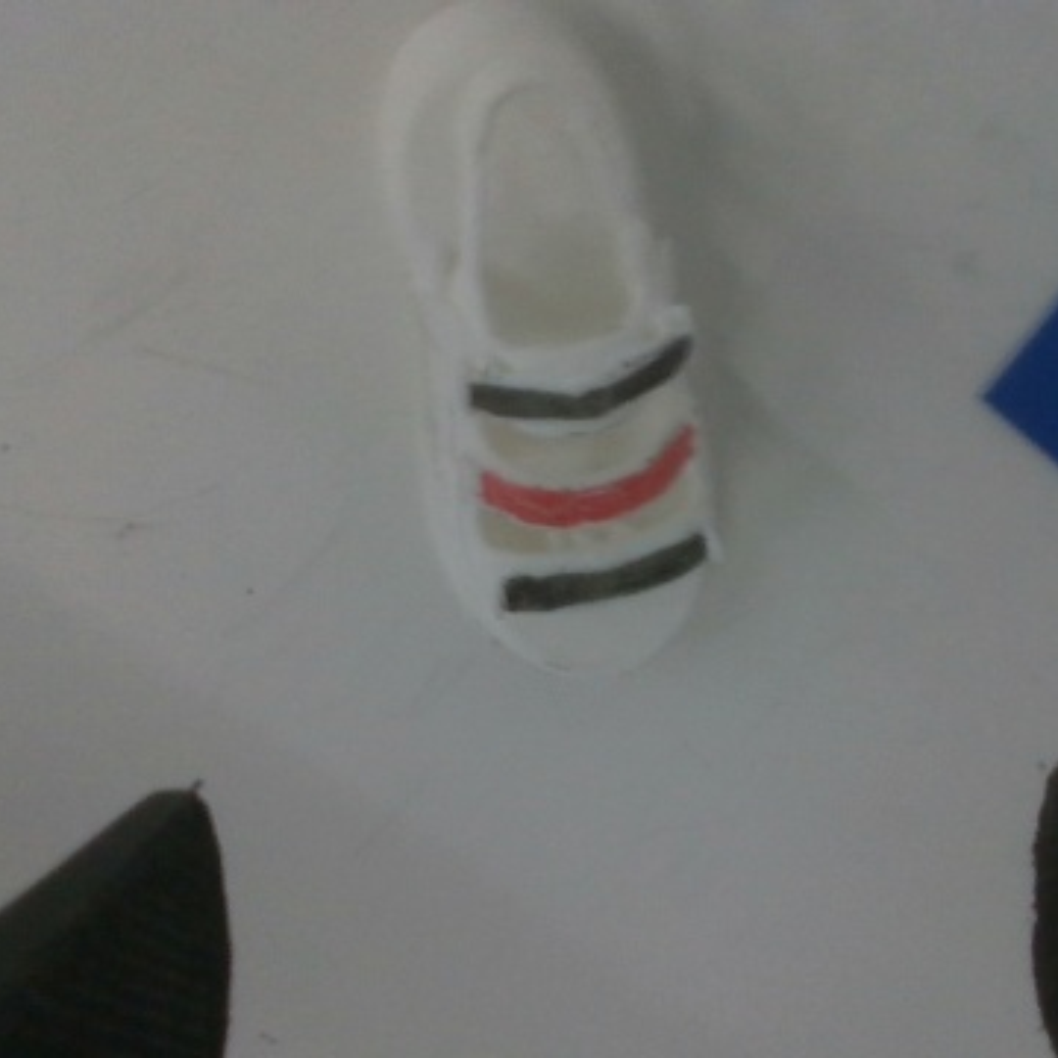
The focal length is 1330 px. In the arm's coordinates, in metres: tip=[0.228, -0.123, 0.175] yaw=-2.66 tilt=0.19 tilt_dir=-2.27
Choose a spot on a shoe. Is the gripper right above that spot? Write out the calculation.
Shoe: at (565, 445)
Where the gripper would land: (490, 476)
Gap right in the picture ~ 0.014 m
Gap up in the picture ~ 0.005 m
Picture right, in the arm's axes = (cos(yaw), sin(yaw)) = (cos(-2.66), sin(-2.66)) = (-0.886, -0.463)
Picture up, in the arm's axes = (-sin(yaw), cos(yaw)) = (0.463, -0.886)
Move = gap right * picture right + gap up * picture up = 0.014 * (-0.886, -0.463) + 0.005 * (0.463, -0.886) = (-0.010, -0.011) m
Target = tip + move = (0.228, -0.123) + (-0.010, -0.011) = (0.218, -0.134) m
Length of the move = sqrt((-0.010)**2 + (-0.011)**2) = 0.015 m
Lined up (within 0.02 m)? 0.015 < 0.02, so yes
